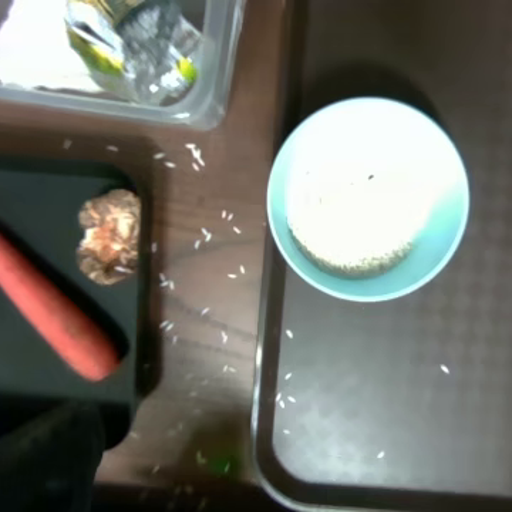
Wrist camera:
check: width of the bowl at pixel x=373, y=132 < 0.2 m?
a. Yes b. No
a
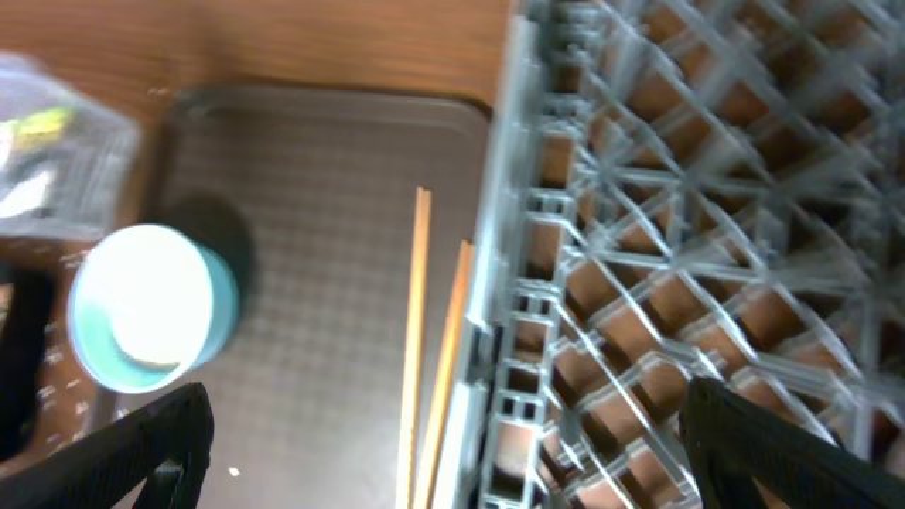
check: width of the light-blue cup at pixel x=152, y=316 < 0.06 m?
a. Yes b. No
b
